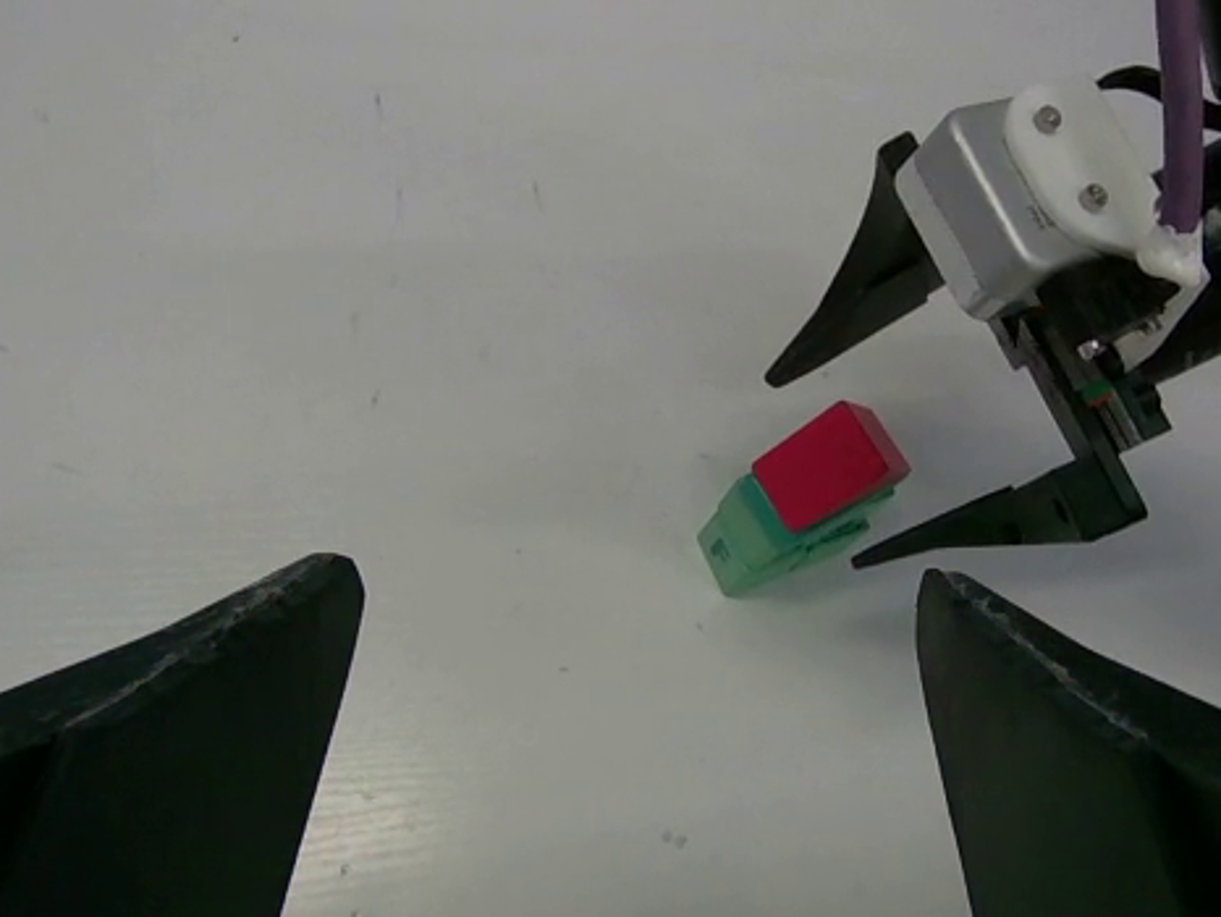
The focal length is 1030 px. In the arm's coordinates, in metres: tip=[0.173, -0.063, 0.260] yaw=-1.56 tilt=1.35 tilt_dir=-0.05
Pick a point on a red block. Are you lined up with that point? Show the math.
Red block: at (839, 459)
Where the gripper would land if it went straight down: (464, 819)
Gap right in the picture ~ 0.107 m
Gap up in the picture ~ 0.111 m
Picture right, in the arm's axes = (cos(yaw), sin(yaw)) = (cos(-1.56), sin(-1.56)) = (0.011, -1.000)
Picture up, in the arm's axes = (-sin(yaw), cos(yaw)) = (1.000, 0.011)
Move = gap right * picture right + gap up * picture up = 0.107 * (0.011, -1.000) + 0.111 * (1.000, 0.011) = (0.112, -0.106) m
New position = tip + move = (0.173, -0.063) + (0.112, -0.106) = (0.285, -0.169) m
Distance to move = sqrt(0.112**2 + (-0.106)**2) = 0.154 m
Lined up (within 0.02 m)? 0.154 >= 0.02, so no
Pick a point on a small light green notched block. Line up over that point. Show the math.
Small light green notched block: at (753, 551)
Where the gripper would land if it went straight down: (464, 819)
Gap right in the picture ~ 0.094 m
Gap up in the picture ~ 0.096 m
Picture right, in the arm's axes = (cos(yaw), sin(yaw)) = (cos(-1.56), sin(-1.56)) = (0.011, -1.000)
Picture up, in the arm's axes = (-sin(yaw), cos(yaw)) = (1.000, 0.011)
Move = gap right * picture right + gap up * picture up = 0.094 * (0.011, -1.000) + 0.096 * (1.000, 0.011) = (0.097, -0.093) m
New position = tip + move = (0.173, -0.063) + (0.097, -0.093) = (0.270, -0.156) m
Distance to move = sqrt(0.097**2 + (-0.093)**2) = 0.134 m
Lined up already (within 0.02 m)? 0.134 >= 0.02, so no
